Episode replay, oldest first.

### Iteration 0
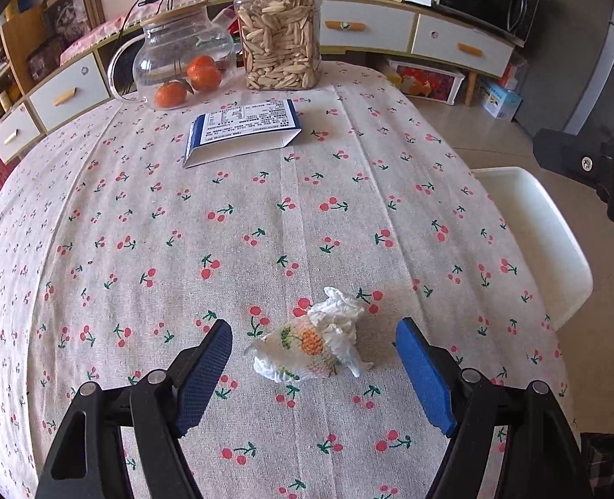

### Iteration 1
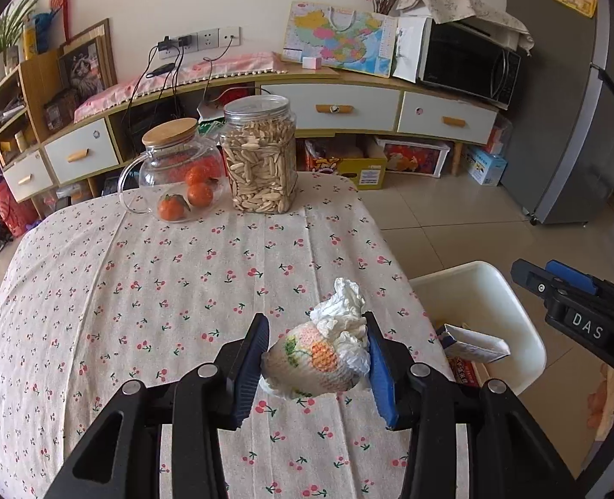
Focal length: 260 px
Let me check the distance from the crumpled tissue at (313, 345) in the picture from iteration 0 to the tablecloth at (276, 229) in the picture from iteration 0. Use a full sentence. The distance separating the crumpled tissue at (313, 345) in the picture from iteration 0 and the tablecloth at (276, 229) in the picture from iteration 0 is roughly 0.086 m.
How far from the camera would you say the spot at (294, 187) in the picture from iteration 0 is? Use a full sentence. From the lens, the spot at (294, 187) in the picture from iteration 0 is about 0.189 m away.
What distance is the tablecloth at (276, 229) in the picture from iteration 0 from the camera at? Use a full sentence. The tablecloth at (276, 229) in the picture from iteration 0 sits 0.171 m from the camera.
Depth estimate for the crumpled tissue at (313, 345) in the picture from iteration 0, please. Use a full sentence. From where the picture was taken, the crumpled tissue at (313, 345) in the picture from iteration 0 is about 0.108 m away.
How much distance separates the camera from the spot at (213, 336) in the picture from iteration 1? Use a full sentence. The distance from the camera to the spot at (213, 336) in the picture from iteration 1 is 0.244 m.
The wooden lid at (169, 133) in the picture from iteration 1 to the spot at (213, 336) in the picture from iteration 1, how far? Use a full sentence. distance from the wooden lid at (169, 133) in the picture from iteration 1 to the spot at (213, 336) in the picture from iteration 1 is roughly 0.264 m
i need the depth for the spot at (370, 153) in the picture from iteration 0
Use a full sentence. The spot at (370, 153) in the picture from iteration 0 sits 0.208 m from the camera.
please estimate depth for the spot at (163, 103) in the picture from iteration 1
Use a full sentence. The image puts the spot at (163, 103) in the picture from iteration 1 at a depth of 0.726 m.
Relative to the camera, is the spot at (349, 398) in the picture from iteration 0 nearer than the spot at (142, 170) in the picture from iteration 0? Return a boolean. true
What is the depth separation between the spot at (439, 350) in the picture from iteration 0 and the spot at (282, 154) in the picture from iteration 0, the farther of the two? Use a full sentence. The additional distance from the camera to the spot at (282, 154) in the picture from iteration 0, beyond the spot at (439, 350) in the picture from iteration 0, is 0.124 m.
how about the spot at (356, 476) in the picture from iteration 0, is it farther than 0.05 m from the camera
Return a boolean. true
